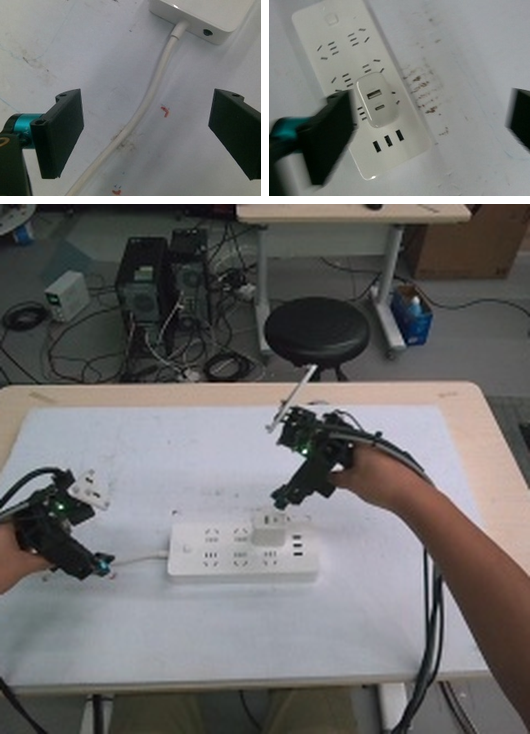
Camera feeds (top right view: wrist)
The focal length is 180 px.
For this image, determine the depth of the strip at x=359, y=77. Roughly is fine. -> About 207 mm.
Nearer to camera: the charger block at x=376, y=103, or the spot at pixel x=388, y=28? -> The charger block at x=376, y=103.
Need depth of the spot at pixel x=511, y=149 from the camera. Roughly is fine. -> About 222 mm.
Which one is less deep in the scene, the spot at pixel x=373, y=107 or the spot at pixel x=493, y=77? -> The spot at pixel x=373, y=107.
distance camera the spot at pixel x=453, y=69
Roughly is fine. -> About 236 mm.
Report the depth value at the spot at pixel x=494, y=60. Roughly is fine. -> About 237 mm.
